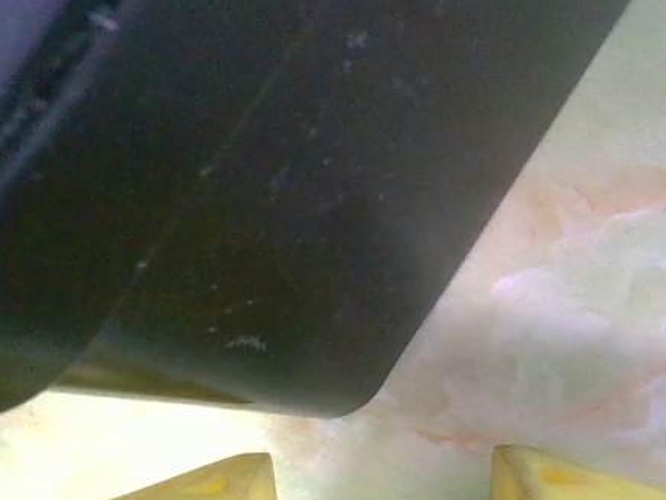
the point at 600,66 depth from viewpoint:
4.3 in
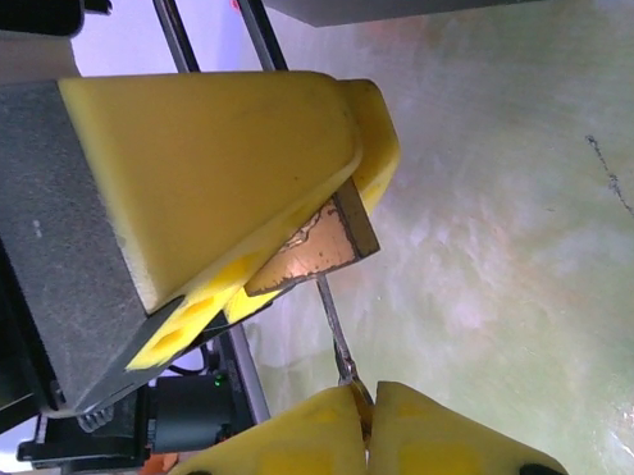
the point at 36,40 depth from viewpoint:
4.9 in
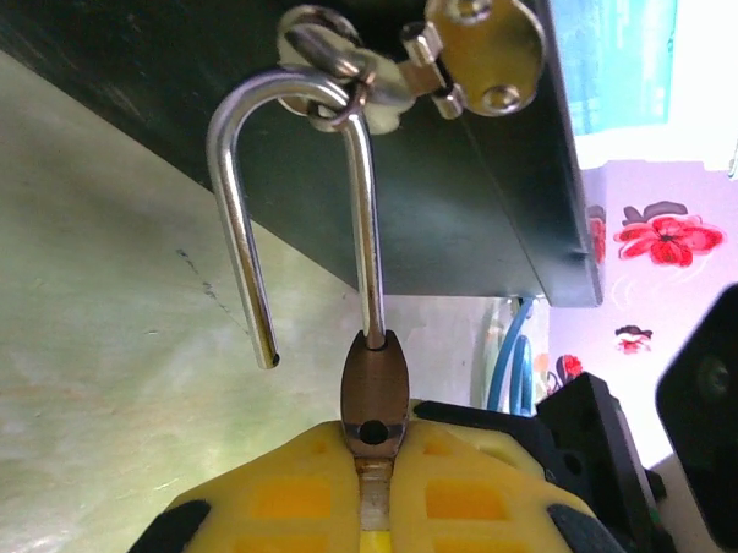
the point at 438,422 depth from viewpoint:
5.0 in
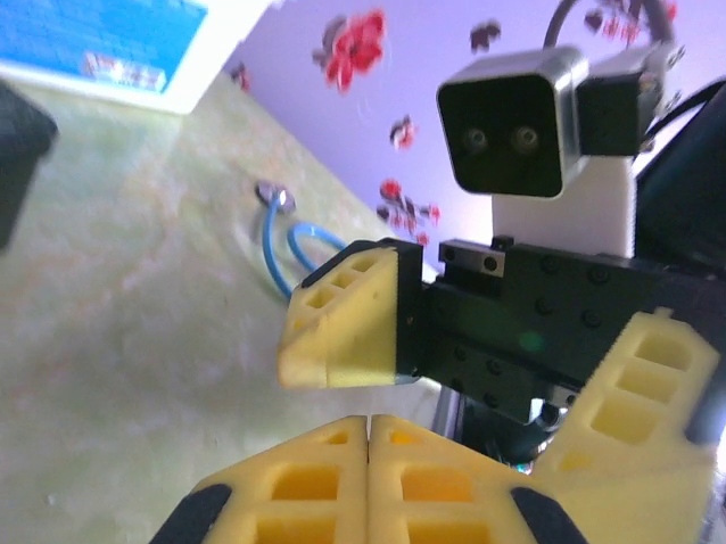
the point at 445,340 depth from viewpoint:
7.5 in
